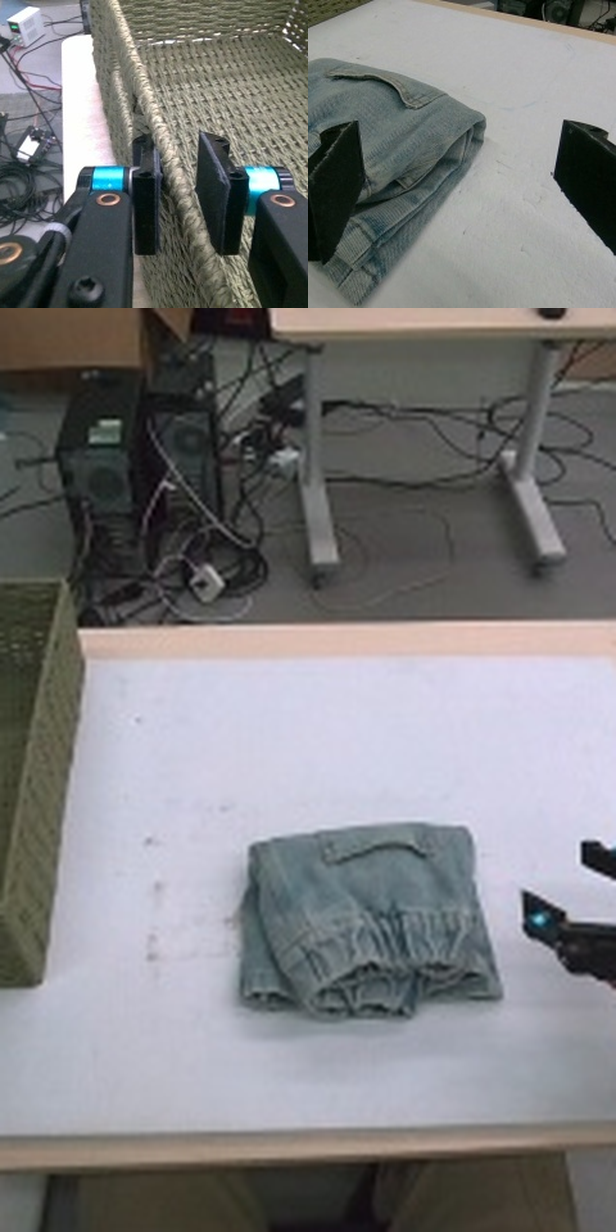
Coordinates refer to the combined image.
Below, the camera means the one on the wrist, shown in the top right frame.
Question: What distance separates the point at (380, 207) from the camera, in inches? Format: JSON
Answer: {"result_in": 6.9}

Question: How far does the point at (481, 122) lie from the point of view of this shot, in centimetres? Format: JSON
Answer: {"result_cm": 22.0}

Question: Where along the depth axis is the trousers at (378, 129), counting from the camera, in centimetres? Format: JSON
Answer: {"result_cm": 18.5}

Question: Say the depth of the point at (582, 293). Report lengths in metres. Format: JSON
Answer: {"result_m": 0.162}

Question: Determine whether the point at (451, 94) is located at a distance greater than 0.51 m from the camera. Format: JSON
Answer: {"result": false}

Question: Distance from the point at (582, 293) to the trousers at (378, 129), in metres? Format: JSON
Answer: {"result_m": 0.158}

